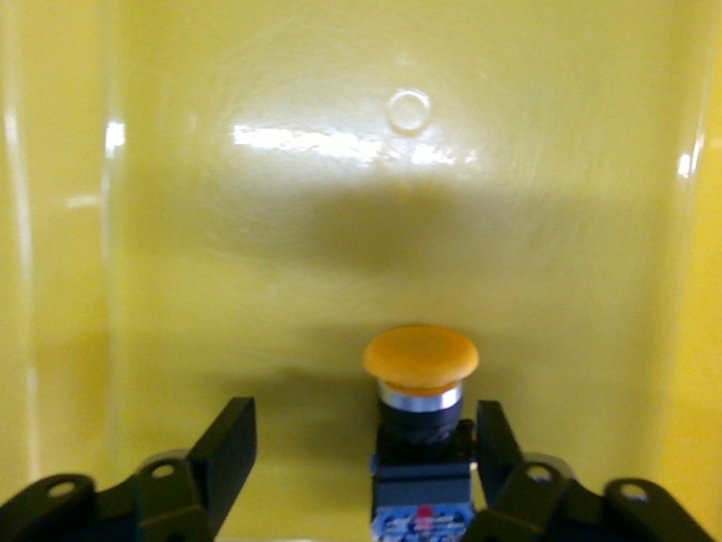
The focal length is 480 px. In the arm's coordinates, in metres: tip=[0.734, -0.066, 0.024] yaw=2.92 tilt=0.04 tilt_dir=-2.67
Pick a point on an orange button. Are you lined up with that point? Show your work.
Orange button: at (421, 361)
Going straight down, the gripper lands at: (370, 396)
Gap right in the image ~ 0.018 m
Gap up in the image ~ 0.021 m
Image right, in the arm's axes = (cos(yaw), sin(yaw)) = (cos(2.92), sin(2.92)) = (-0.976, 0.220)
Image up, in the arm's axes = (-sin(yaw), cos(yaw)) = (-0.220, -0.976)
Move = gap right * image right + gap up * image up = 0.018 * (-0.976, 0.220) + 0.021 * (-0.220, -0.976) = (-0.022, -0.017) m
New position = tip + move = (0.734, -0.066) + (-0.022, -0.017) = (0.712, -0.083) m
Length of the move = sqrt((-0.022)**2 + (-0.017)**2) = 0.028 m
Lined up (within 0.02 m)? 0.028 >= 0.02, so no
